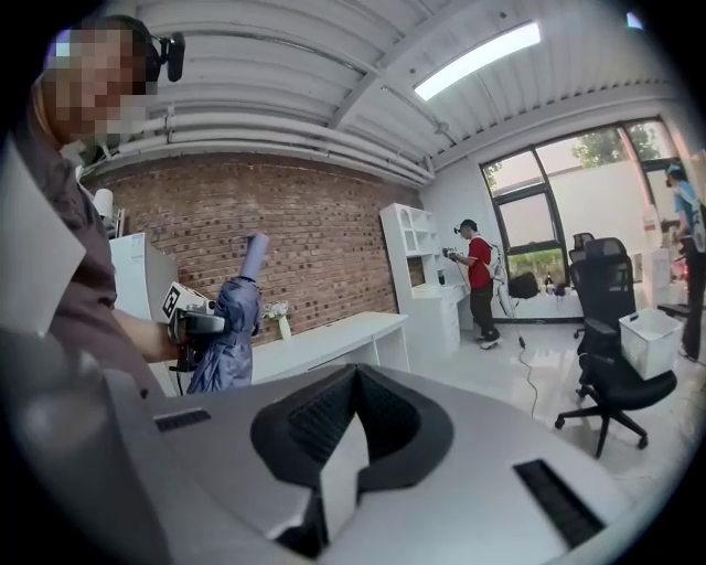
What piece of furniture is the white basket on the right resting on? A black office chair
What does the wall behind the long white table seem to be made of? Brick
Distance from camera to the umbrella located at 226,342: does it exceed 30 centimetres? No.
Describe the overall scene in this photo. A bright indoor room with a brick wall, white furniture, black office chairs and large windows is seen through a wide-angle lens, with part of a gripper in the foreground. A person on the left, whose face is pixelated, holds a device near a folded dark blue umbrella. Farther back, a person in a red top stands at a white shelving unit, and another in a blue top stands at the far right.
